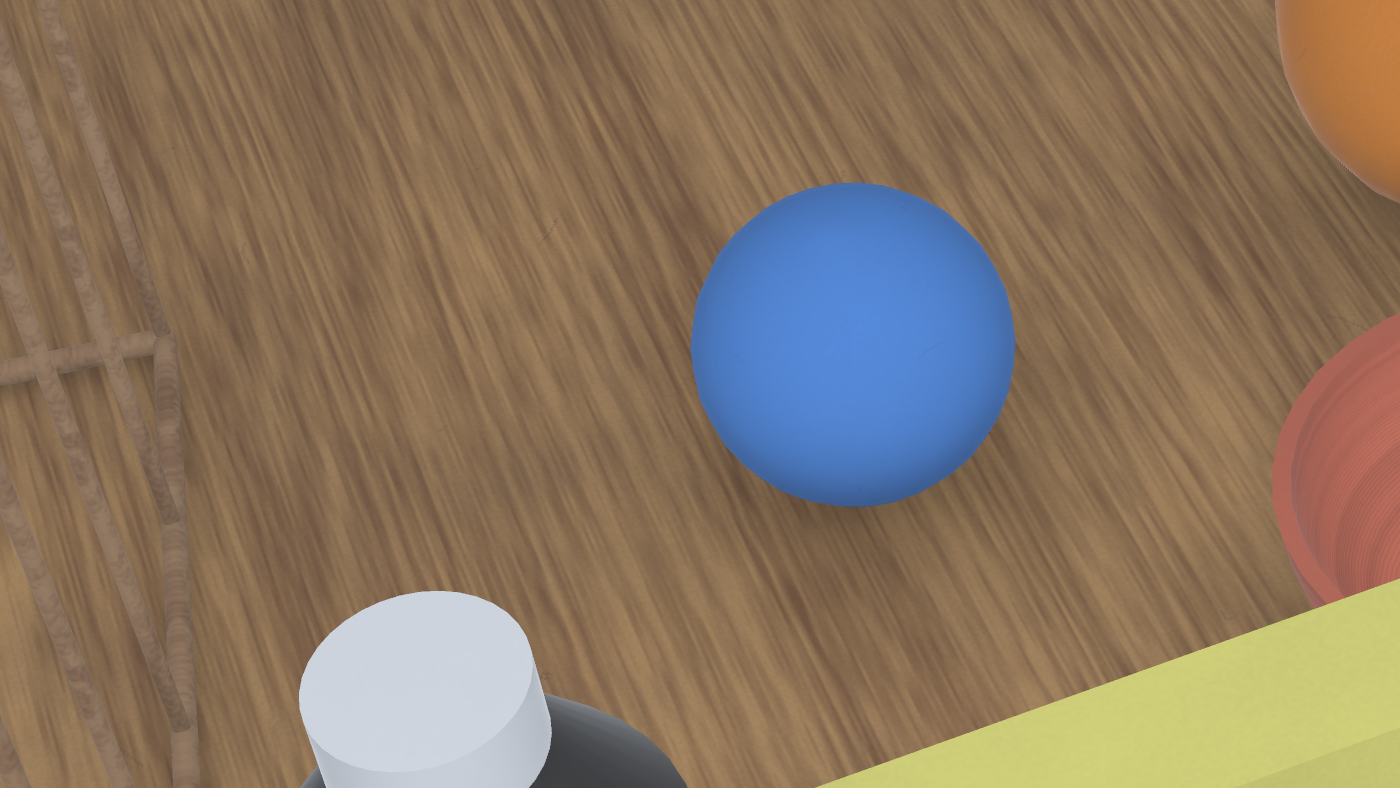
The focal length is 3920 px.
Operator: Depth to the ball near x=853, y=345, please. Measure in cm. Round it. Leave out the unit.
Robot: 64
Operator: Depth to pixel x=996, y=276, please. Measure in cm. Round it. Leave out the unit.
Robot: 66
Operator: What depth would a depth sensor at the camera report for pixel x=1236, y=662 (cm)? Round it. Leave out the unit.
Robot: 44
